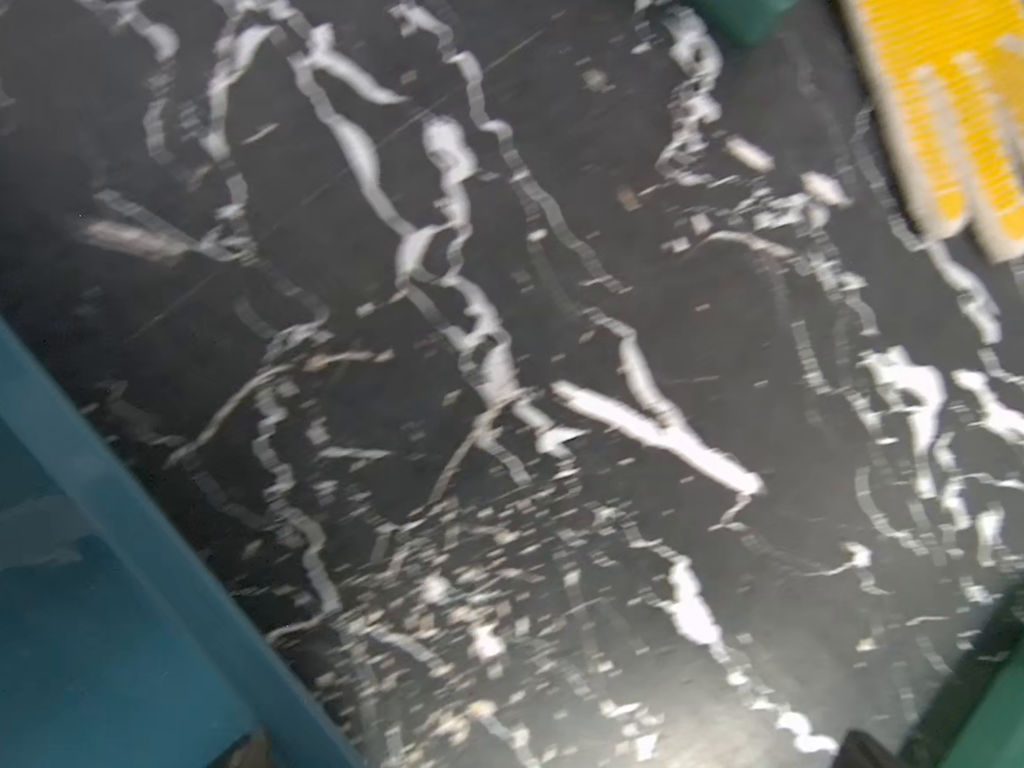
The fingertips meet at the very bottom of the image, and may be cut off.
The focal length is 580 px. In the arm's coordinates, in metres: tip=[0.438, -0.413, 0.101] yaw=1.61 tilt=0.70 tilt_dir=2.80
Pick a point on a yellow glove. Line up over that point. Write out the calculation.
Yellow glove: at (969, 81)
Where the gripper would land: (479, 666)
Gap right in the image ≈ 0.205 m
Gap up in the image ≈ 0.214 m
Image right, in the arm's axes = (cos(yaw), sin(yaw)) = (cos(1.61), sin(1.61)) = (-0.039, 0.999)
Image up, in the arm's axes = (-sin(yaw), cos(yaw)) = (-0.999, -0.039)
Move = gap right * image right + gap up * image up = 0.205 * (-0.039, 0.999) + 0.214 * (-0.999, -0.039) = (-0.222, 0.196) m
Goal = tip + move = (0.438, -0.413) + (-0.222, 0.196) = (0.216, -0.217) m
Length of the move = sqrt((-0.222)^2 + 0.196^2) = 0.296 m
Already lined up (within 0.02 m)? 0.296 >= 0.02, so no
